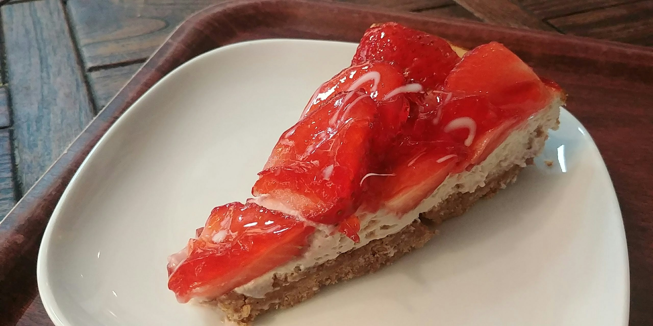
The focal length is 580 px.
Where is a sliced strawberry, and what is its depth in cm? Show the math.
Location: (236, 250)
Opposite edges: (168, 284), (297, 219)
Span in the image = √((297 - 168)² + (284 - 219)²) = 144 px
Real span ≈ 3.7 cm
Depth = focal length × real span / span in the image = 580 × 3.7 / 144 = 14.9 cm
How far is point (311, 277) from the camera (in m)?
0.160
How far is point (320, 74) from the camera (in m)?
0.211
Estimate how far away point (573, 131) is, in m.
0.179
